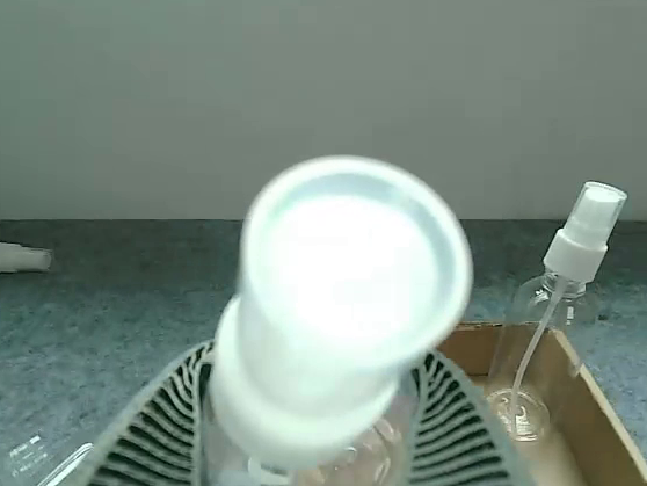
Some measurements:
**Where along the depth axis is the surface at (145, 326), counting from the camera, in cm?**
about 36.1 cm

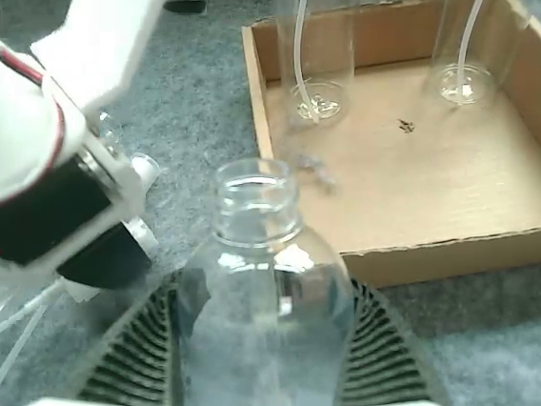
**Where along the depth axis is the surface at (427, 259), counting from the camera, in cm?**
about 16.8 cm

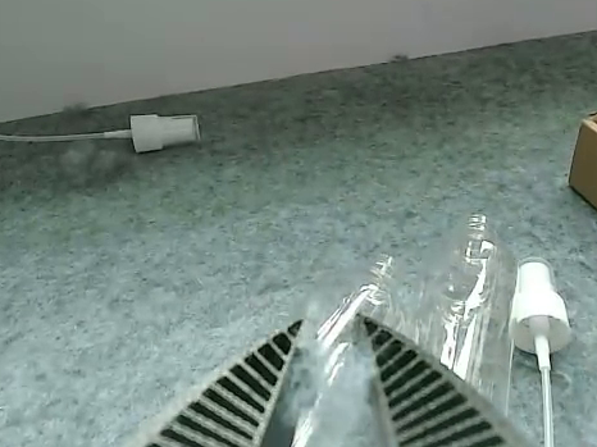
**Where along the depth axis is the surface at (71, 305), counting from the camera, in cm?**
about 27.1 cm

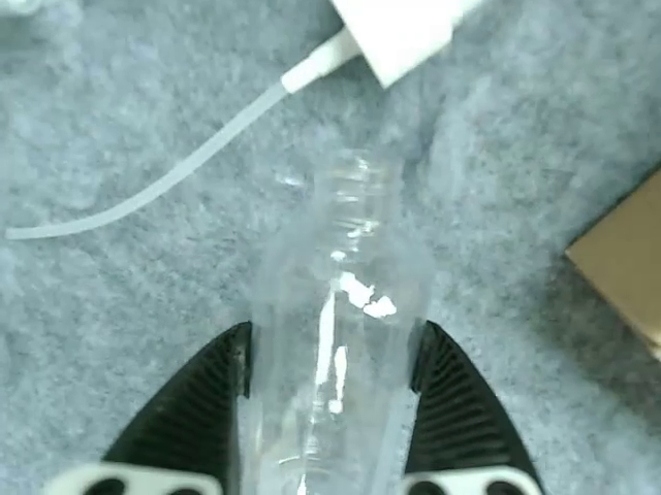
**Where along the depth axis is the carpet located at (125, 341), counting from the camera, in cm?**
about 14.0 cm

